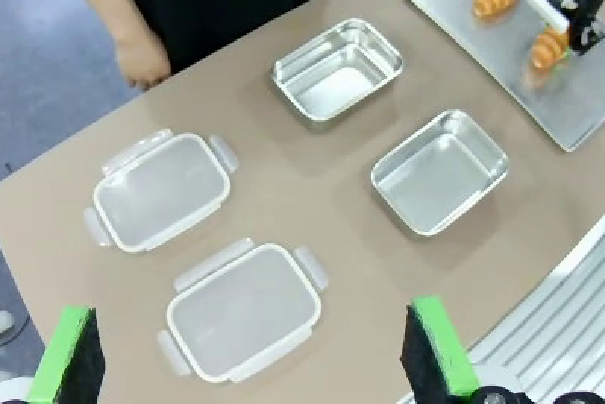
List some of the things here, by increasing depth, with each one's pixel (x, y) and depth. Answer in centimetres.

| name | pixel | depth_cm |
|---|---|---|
| clear plastic lid | [241, 310] | 71.0 |
| metal tray | [449, 164] | 78.4 |
| clear plastic lid | [156, 190] | 78.9 |
| metal tray | [341, 67] | 87.6 |

